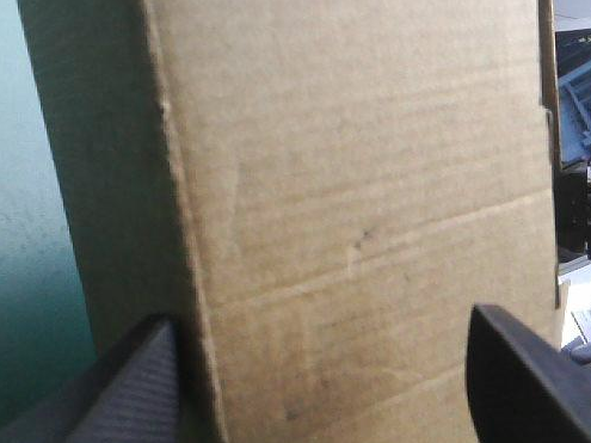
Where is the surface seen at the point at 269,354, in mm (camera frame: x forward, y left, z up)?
(119, 5, -26)

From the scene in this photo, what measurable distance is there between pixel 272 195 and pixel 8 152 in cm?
32.0

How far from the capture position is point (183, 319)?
11.5cm

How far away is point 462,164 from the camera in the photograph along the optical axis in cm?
14.4

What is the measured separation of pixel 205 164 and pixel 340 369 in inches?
2.14

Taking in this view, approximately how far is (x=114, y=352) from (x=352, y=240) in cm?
5.4

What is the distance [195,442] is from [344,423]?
3.2 centimetres

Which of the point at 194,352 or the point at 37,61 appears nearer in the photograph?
the point at 194,352

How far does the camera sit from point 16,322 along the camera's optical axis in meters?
0.34

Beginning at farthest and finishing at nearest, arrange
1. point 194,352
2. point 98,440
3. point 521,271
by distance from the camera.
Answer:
point 521,271 > point 194,352 > point 98,440

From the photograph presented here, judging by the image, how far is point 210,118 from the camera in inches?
4.26

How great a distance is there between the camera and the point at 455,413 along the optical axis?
149mm

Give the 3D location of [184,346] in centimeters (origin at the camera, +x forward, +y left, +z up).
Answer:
(11.7, 2.1, -2.4)

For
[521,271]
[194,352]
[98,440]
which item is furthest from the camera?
[521,271]

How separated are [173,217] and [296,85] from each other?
0.117 feet

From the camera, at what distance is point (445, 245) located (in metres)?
0.14

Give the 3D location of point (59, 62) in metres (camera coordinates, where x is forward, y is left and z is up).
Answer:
(0.151, 0.059, 0.040)

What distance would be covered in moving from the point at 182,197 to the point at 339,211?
3.5cm

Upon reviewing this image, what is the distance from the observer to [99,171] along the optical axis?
0.14 meters

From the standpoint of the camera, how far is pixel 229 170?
111 millimetres

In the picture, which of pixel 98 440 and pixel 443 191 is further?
pixel 443 191

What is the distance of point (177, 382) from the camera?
117 millimetres
